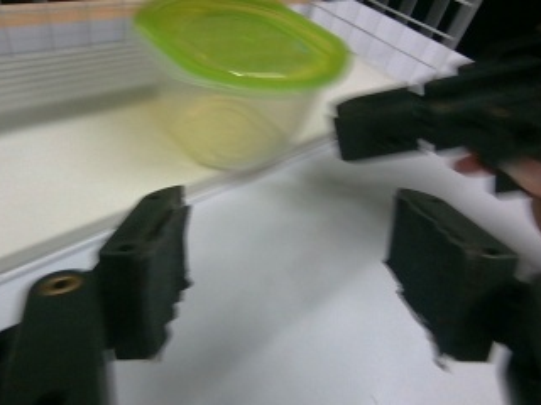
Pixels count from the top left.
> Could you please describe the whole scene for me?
A lidded plastic container sits on a pale surface, with white tiles and wire racks or bars behind it. Black gripper jaws reach in at the lower left and right, and another dark device is at the upper right, with part of a hand near it. The picture is rather blurry.
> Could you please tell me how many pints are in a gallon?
Eight pints.
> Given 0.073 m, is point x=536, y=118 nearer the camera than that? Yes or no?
No.
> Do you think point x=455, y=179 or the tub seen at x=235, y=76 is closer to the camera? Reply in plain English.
Of point x=455, y=179 and the tub seen at x=235, y=76, the camera is closer to the tub seen at x=235, y=76.
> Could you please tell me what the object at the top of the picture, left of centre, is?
It is a clear plastic container with a green lid.
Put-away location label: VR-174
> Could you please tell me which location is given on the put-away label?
The put-away location is VR-174.
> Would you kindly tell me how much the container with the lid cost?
I'm sorry, but the photo doesn't show what the container cost, so I can't tell.
